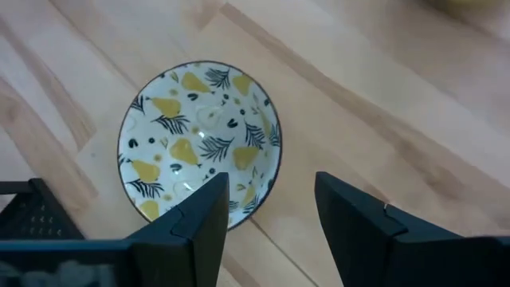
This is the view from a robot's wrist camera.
1. For this image, determine the depth of the bowl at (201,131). (in cm)
approximately 22.4 cm
2. Am I to the right of the bowl, meaning I should slide left? Answer yes or no.
yes
